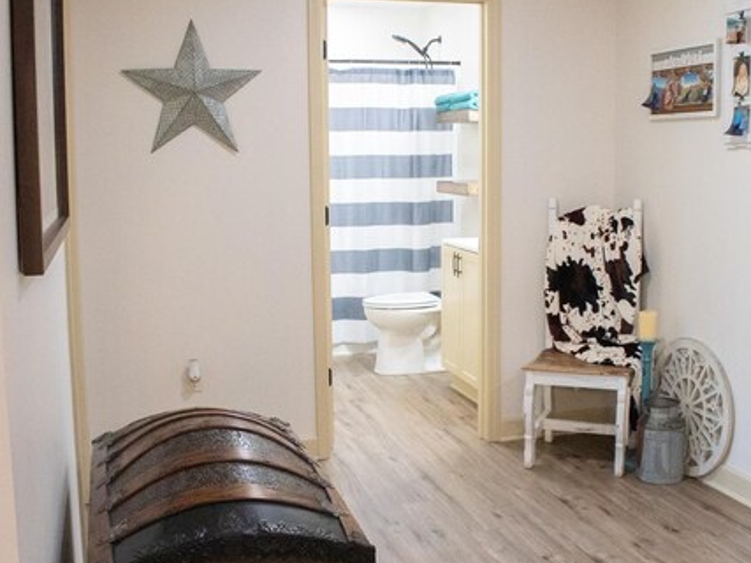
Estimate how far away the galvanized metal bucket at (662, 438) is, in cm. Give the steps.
Edge pixels: (668, 396), (660, 484)
Actual span ~ 37.2 cm
Span in the image = sqrt((668 - 660)**2 + (484 - 396)**2) = 88 px
Focal length ~ 900 px
Depth = focal length * actual span / span in the image = 900 * 37.2 / 88 = 380.5 cm
